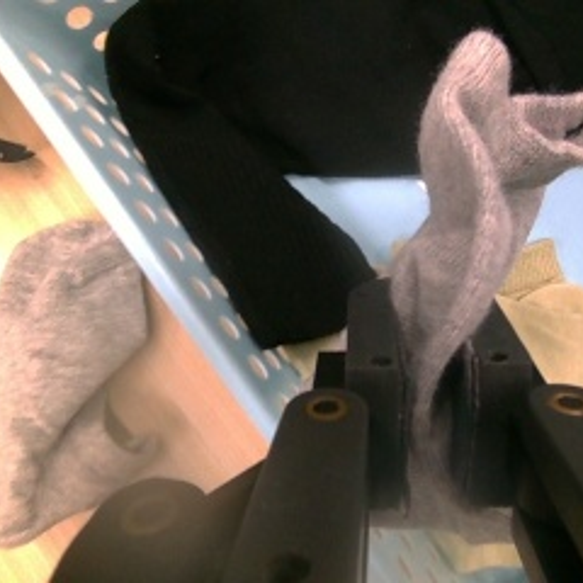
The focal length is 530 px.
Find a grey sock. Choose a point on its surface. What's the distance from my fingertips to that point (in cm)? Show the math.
Where the fingertips would meet: pixel (410, 321), depth ≈ 11.2 cm
Grey sock: pixel (71, 317), depth ≈ 21.2 cm
Forward = object depth - fingertip depth = 21.2 - 11.2 = 10.0 cm
Right of the fingertips ≈ -12.8 cm
Down from the fingertips ≈ 0.4 cm
Distance = √(forward² + right² + down²) = √(10.0² + (-12.8)² + 0.4²) = 16.2 cm
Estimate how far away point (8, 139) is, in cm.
23.9
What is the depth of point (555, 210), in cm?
22.4
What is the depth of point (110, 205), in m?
0.152
